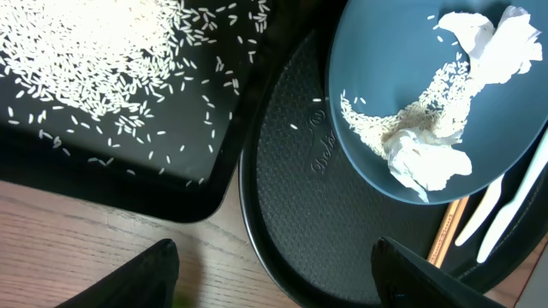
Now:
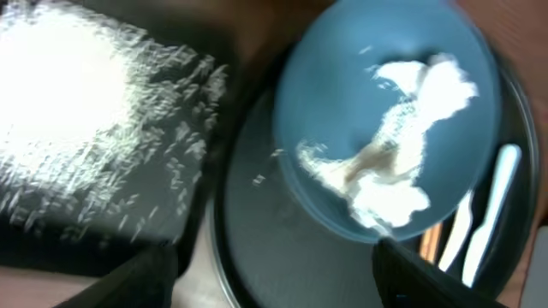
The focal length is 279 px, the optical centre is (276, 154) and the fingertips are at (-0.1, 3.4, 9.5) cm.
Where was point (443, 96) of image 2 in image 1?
[506, 56]
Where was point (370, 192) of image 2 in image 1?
[411, 152]
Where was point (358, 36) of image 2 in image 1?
out of view
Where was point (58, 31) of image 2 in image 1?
out of view
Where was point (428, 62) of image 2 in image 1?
[500, 15]
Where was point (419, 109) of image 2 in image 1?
[474, 70]
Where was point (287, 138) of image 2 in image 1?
[332, 85]
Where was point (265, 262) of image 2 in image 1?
[291, 211]
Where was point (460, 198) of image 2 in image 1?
[503, 169]
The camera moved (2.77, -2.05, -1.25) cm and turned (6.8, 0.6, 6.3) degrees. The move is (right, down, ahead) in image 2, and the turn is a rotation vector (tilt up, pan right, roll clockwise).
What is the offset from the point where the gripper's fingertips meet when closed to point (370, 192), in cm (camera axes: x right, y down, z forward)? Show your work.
In image 1: (411, 152)
Lens distortion: small
With the camera's turn undone = (411, 152) rotated by (-6.8, -0.6, -6.3) degrees = (409, 170)
Disparity in x = 409 - 370 = 39 px
Pixels from centre = 409 - 276 = 133 px
Depth = (focal length * move right - pixels from centre * move ahead) / disparity = (279 * 2.77 - 133 * (-1.25)) / 39 = (772.83 - (-166.25)) / 39 = 939.08 / 39 = 24.1 cm
Right of the camera = (x - centre x) * depth / focal length = (370 - 276) * 24.1 / 279 = 8.1 cm
Down from the camera = (y - centre y) * depth / focal length = (192 - 154) * 24.1 / 279 = 3.3 cm
From the fingertips = (right, down, depth) - fingertips = (8.1, 3.3, 24.1) - (-0.1, 3.4, 9.5) = (8.2, -0.1, 14.6) cm
If I closed now, would that point be between the fingertips? no
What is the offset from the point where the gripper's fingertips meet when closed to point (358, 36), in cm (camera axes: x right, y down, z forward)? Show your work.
In image 1: out of view, so can't triangulate
Depth by eye: about 24.2 cm
Right of the camera = (x - centre x) * depth / focal length = (358 - 276) * 24.2 / 279 = 7.1 cm
Down from the camera = (y - centre y) * depth / focal length = (36 - 154) * 24.2 / 279 = -10.2 cm
From the fingertips = (right, down, depth) - fingertips = (7.1, -10.2, 24.2) - (-0.1, 3.4, 9.5) = (7.2, -13.6, 14.7) cm
If I closed now, would that point be between the fingertips? no
